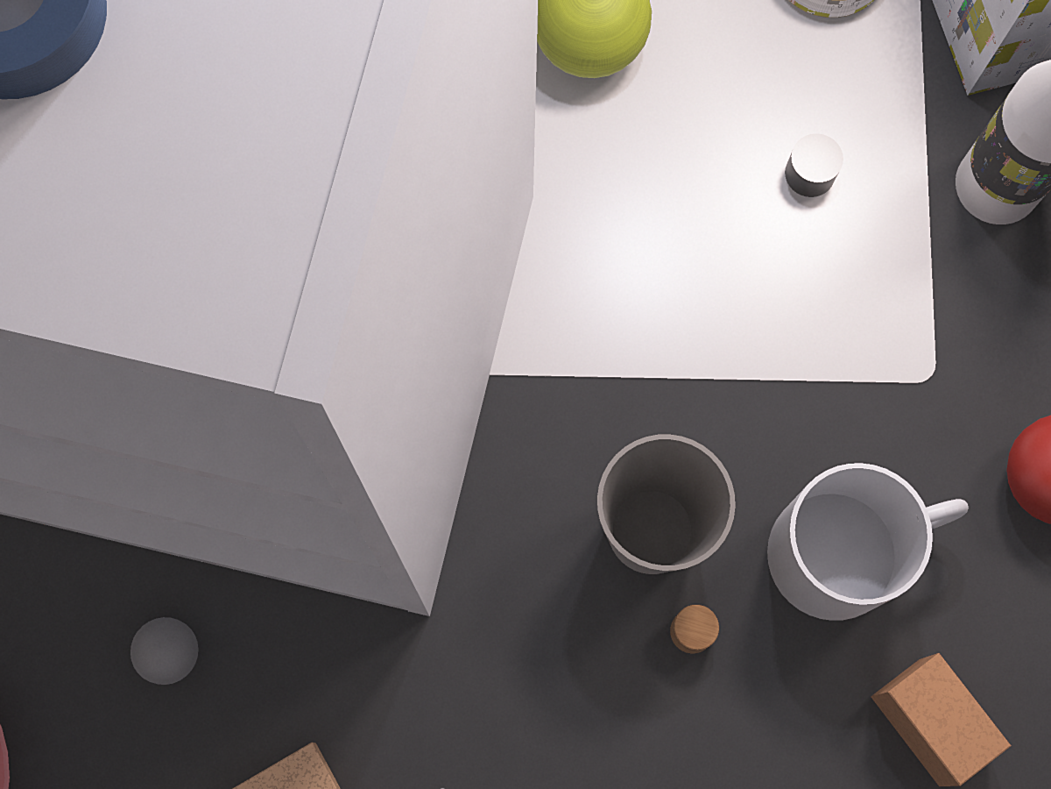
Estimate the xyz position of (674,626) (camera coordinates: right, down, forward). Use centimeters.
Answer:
(9.6, 14.9, 104.9)

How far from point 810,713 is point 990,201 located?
36.8cm

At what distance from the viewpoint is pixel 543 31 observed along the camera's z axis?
111.8cm

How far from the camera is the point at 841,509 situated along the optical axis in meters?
1.092

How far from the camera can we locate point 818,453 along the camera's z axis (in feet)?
3.626

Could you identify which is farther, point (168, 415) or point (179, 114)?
point (168, 415)

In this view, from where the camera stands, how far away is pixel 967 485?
1100mm

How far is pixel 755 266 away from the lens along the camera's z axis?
1.135m

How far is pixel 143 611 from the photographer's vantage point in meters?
1.078

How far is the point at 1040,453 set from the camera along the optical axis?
3.426 ft

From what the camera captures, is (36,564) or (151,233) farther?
(36,564)

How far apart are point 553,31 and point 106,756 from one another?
566mm

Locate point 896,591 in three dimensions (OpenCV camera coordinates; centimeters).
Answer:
(22.5, 11.9, 98.9)

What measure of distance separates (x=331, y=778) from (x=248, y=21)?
24.77 inches

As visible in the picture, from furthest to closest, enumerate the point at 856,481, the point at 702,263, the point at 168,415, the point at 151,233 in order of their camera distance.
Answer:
1. the point at 702,263
2. the point at 856,481
3. the point at 168,415
4. the point at 151,233

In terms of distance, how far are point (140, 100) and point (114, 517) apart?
61.0 centimetres

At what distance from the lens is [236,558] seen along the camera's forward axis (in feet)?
3.512
